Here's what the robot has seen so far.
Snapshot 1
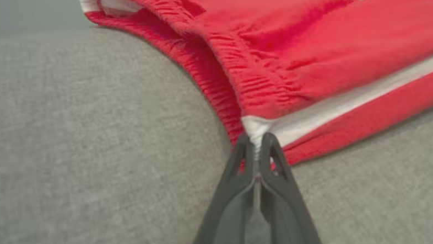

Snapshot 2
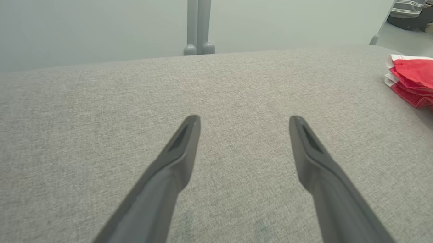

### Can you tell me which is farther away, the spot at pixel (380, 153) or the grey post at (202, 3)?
The grey post at (202, 3).

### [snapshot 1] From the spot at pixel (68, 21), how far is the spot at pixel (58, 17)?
13 mm.

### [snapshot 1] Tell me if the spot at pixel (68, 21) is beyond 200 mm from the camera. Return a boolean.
True

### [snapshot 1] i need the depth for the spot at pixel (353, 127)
119 mm.

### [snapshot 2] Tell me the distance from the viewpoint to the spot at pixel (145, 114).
205 mm.

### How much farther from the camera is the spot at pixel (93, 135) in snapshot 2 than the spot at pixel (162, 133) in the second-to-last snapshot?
70 mm.

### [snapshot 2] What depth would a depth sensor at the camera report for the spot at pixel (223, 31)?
678 mm.

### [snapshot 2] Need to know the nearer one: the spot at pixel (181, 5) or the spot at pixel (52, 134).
The spot at pixel (52, 134).

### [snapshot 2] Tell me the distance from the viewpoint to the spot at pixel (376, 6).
851 mm.

